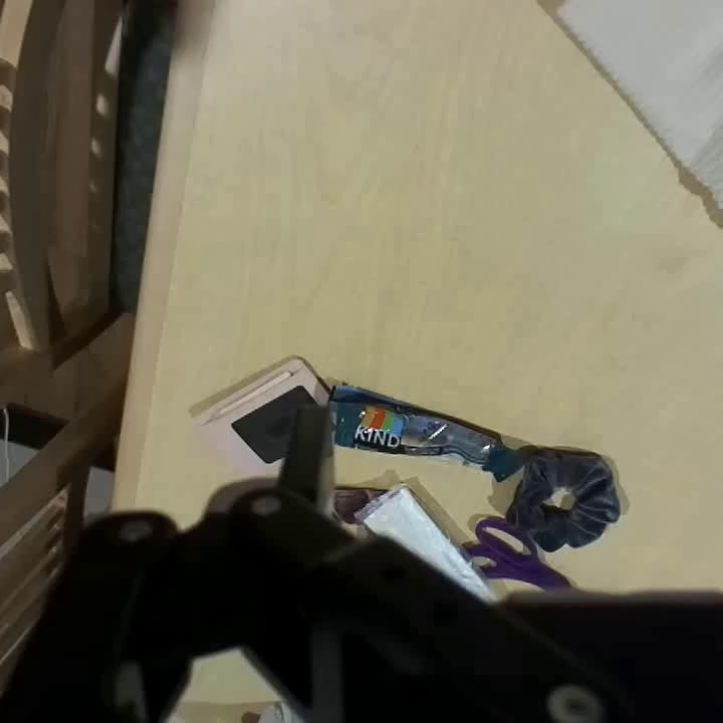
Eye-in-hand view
> If the wrist turned the camera toward the dark scrunchie, would it be turning right or left?
Right
> Which side edge of the image, left or right, would the purple scissors reach if pushed sideways along the longest route out?
Left
> Of the two sideways gaps around the dark scrunchie, is the gap to the left border the smaller one?
No
